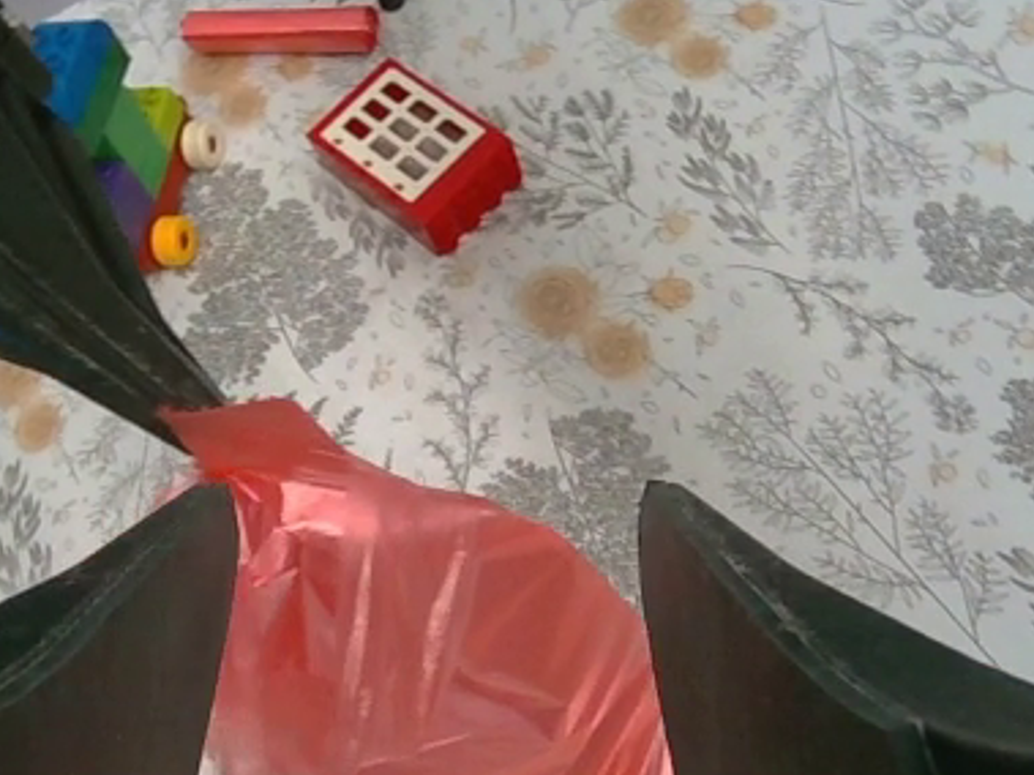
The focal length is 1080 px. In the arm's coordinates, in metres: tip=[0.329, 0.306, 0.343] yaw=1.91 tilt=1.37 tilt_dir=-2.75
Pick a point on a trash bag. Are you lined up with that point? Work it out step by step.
Trash bag: at (440, 724)
Going straight down, the gripper lands at: (519, 625)
Error right in the image ≈ -0.016 m
Error up in the image ≈ -0.016 m
Image right, in the arm's axes = (cos(yaw), sin(yaw)) = (cos(1.91), sin(1.91)) = (-0.333, 0.943)
Image up, in the arm's axes = (-sin(yaw), cos(yaw)) = (-0.943, -0.333)
Move = error right * image right + error up * image up = -0.016 * (-0.333, 0.943) + (-0.016) * (-0.943, -0.333) = (0.020, -0.010) m
Target = tip + move = (0.329, 0.306) + (0.020, -0.010) = (0.349, 0.296) m
Length of the move = sqrt(0.020^2 + (-0.010)^2) = 0.022 m
Lined up (within 0.02 m)? 0.022 >= 0.02, so no
